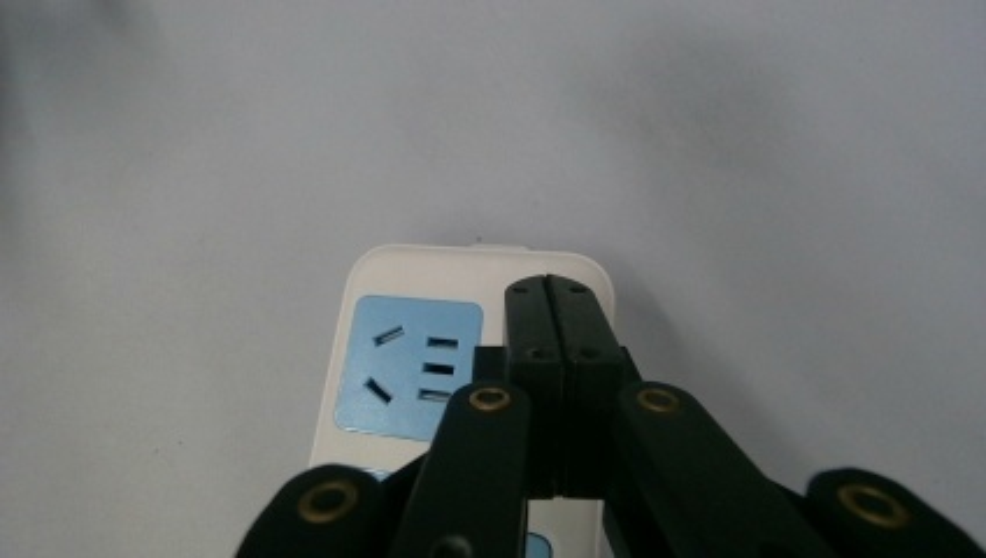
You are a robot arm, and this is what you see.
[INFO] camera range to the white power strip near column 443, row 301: 128 millimetres
